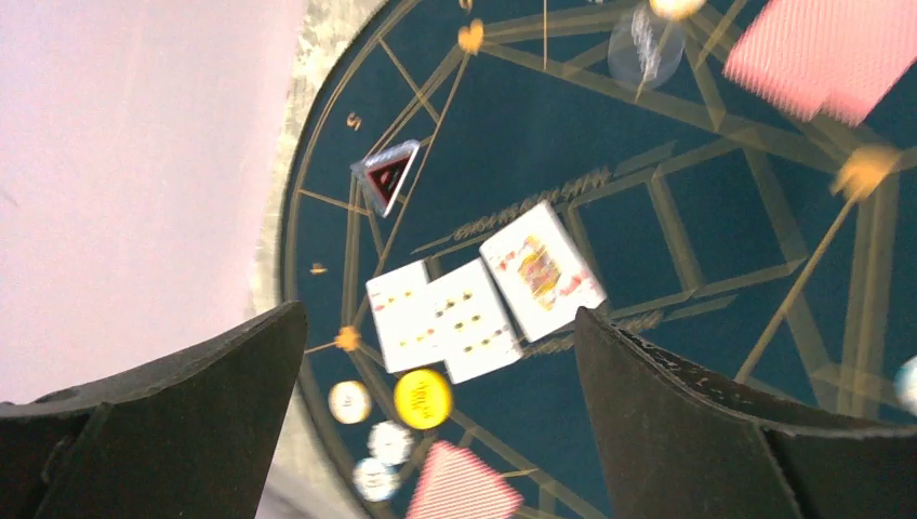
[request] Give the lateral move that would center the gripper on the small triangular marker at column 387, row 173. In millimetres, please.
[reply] Maybe 56 millimetres left.
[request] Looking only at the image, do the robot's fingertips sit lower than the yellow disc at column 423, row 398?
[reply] Nope.
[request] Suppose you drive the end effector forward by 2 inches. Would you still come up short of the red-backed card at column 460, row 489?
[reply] Nope.
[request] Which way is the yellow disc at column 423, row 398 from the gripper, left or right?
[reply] It's left for the yellow disc at column 423, row 398.
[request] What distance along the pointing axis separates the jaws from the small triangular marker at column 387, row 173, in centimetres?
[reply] Around 23.3 centimetres forward.
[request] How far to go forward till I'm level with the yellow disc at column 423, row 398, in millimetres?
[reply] Around 86 millimetres to go.
